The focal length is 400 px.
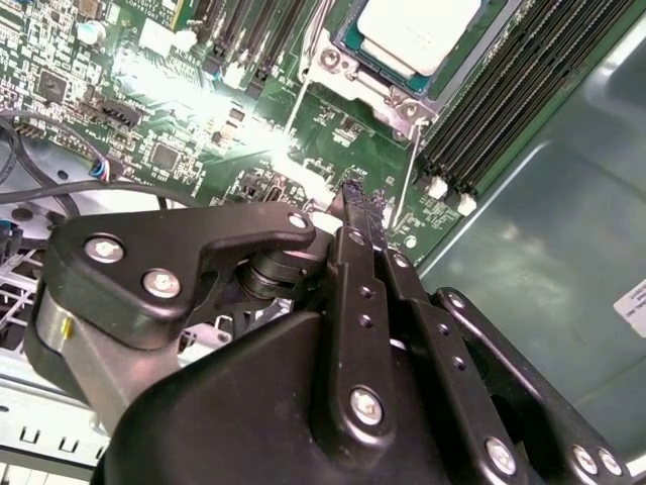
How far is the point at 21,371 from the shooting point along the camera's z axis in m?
0.181

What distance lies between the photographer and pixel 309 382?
0.071 meters

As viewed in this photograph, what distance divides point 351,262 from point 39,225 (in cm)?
22.4

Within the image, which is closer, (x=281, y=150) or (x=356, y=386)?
(x=356, y=386)

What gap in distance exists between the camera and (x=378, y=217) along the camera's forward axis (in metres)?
0.151

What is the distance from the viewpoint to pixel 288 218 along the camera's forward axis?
113 mm

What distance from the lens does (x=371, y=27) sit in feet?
0.569

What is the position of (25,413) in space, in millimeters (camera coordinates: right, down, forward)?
(-144, 84, 193)

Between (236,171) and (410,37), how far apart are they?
0.353ft

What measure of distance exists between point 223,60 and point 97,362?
0.147 meters

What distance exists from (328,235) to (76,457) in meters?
0.197

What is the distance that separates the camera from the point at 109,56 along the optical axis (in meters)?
0.183

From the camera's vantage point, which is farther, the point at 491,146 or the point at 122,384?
the point at 491,146

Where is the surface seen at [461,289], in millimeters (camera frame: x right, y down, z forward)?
(76, 26, 216)

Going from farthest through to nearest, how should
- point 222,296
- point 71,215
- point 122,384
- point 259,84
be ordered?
point 71,215 → point 259,84 → point 222,296 → point 122,384

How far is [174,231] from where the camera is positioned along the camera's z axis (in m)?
0.084

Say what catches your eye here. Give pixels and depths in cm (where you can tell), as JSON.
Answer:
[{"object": "thin wire locking lever", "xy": [409, 171]}, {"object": "silvery-grey square cpu", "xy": [419, 30], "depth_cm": 17.5}, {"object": "green circuit board", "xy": [203, 122], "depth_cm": 20.1}]

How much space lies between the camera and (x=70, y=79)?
18.8cm
